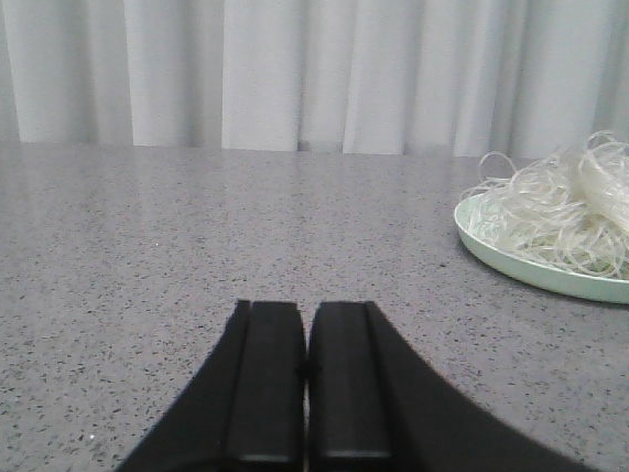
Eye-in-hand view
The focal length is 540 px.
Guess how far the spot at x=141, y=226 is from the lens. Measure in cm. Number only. 44.7
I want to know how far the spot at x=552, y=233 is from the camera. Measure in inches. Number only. 14.0
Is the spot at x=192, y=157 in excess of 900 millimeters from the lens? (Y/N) N
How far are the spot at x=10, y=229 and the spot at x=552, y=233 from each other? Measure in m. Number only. 0.406
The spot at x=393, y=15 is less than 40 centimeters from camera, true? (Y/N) N
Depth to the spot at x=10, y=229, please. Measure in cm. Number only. 43.4
